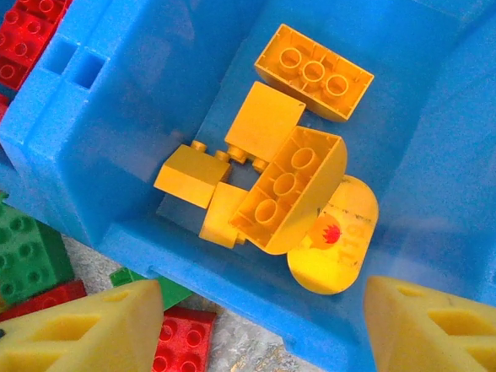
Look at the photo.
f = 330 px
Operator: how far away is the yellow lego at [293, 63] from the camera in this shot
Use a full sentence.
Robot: In camera coordinates, the yellow lego at [293, 63] has a depth of 0.204 meters.
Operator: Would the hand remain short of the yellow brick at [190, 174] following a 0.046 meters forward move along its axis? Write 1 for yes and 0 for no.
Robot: 1
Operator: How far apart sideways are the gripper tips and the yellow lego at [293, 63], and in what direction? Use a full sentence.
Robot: The left/right gap between the gripper fingers and the yellow lego at [293, 63] measures 0.020 meters right.
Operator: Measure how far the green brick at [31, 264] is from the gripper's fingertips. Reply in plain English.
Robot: Straight-line range from the fingertips to the green brick at [31, 264]: 0.167 meters.
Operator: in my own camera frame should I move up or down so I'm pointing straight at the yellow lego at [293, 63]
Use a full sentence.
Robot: To be aimed dead at the yellow lego at [293, 63], I should move in my camera view up.
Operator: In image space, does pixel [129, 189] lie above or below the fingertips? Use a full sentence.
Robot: Pixel [129, 189] appears above the fingertips in the frame.
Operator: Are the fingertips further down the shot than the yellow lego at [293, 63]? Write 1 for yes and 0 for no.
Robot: 1.
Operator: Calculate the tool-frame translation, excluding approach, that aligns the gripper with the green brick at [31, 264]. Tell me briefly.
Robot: Move 0.134 meters left and 0.059 meters down.
